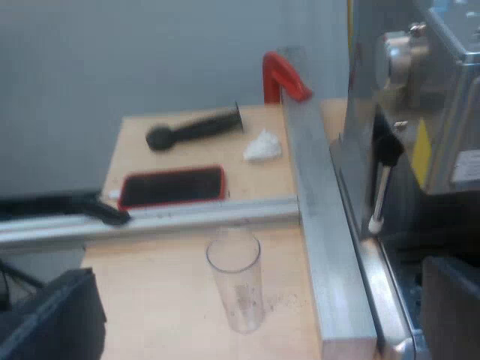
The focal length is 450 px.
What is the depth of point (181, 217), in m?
0.58
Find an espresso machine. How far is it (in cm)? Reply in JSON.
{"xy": [427, 112], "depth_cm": 28.2}
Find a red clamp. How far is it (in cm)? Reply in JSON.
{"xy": [283, 76], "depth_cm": 70.8}
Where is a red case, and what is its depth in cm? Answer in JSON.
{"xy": [172, 186], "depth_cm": 63.5}
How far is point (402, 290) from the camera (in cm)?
44.0
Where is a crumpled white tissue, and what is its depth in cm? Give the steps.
Pixel: (262, 146)
Opposite edges: (246, 148), (279, 141)
Size in pixels = sqrt((279 - 246)**2 + (148 - 141)**2) = 34 px
True size ~ 5.0 cm
Depth = focal length * true size / size in pixels = 450 * 5.0 / 34 = 66.2 cm
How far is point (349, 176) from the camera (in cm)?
53.9
